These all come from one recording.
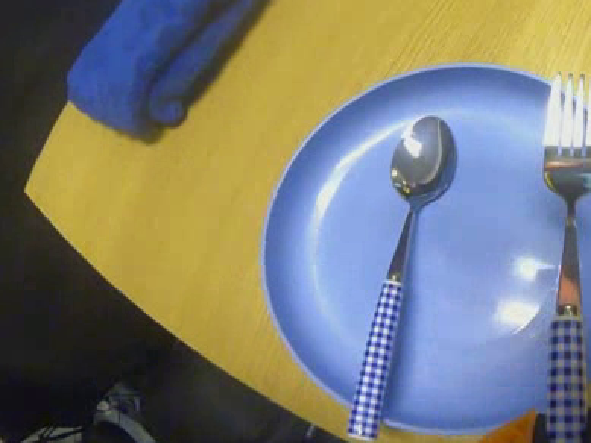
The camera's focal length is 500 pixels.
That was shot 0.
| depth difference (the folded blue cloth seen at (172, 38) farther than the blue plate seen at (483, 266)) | 5.2 inches |
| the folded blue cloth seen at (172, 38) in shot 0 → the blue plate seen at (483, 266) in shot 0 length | 12.0 inches |
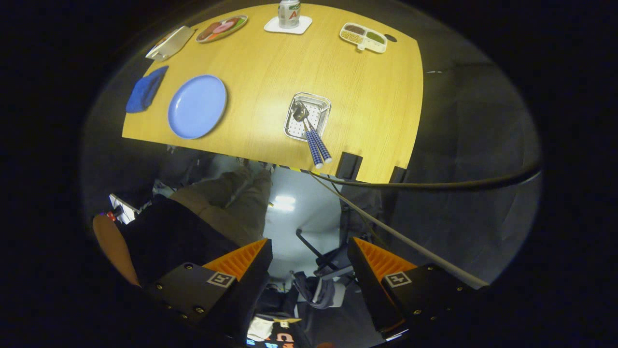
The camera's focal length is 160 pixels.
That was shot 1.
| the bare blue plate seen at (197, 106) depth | 11.6 inches |
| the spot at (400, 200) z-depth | 37.2 inches |
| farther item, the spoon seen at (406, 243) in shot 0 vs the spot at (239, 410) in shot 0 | the spot at (239, 410) in shot 0 |
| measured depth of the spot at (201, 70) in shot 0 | 15.4 inches |
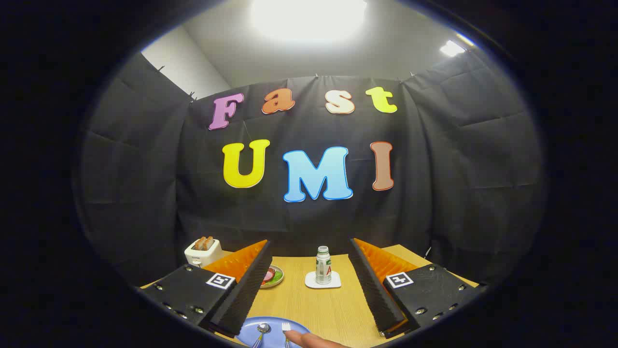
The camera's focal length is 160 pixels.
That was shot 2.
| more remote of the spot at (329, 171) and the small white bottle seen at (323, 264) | the spot at (329, 171) |
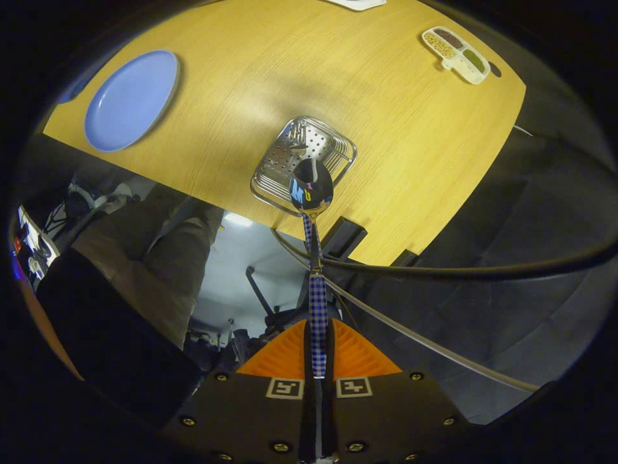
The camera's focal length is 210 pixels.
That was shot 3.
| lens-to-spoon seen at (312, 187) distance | 7.3 inches |
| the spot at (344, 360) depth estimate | 3.3 inches |
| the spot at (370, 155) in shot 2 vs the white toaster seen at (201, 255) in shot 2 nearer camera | the white toaster seen at (201, 255) in shot 2 |
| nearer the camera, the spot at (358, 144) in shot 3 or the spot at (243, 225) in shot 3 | the spot at (358, 144) in shot 3 |
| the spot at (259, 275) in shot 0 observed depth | 12.5 inches |
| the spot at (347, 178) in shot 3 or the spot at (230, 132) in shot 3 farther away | the spot at (347, 178) in shot 3 |
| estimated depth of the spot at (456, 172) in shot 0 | 10.1 inches |
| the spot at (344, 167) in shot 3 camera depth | 11.5 inches |
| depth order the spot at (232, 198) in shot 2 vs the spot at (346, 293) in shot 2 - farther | the spot at (232, 198) in shot 2 |
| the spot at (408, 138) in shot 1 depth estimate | 15.9 inches |
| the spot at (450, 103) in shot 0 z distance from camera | 10.4 inches |
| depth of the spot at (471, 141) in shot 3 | 10.7 inches |
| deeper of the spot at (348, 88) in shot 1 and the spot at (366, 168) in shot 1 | the spot at (366, 168) in shot 1 |
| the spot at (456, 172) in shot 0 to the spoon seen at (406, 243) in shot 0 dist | 2.0 inches |
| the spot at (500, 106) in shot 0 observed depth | 9.8 inches |
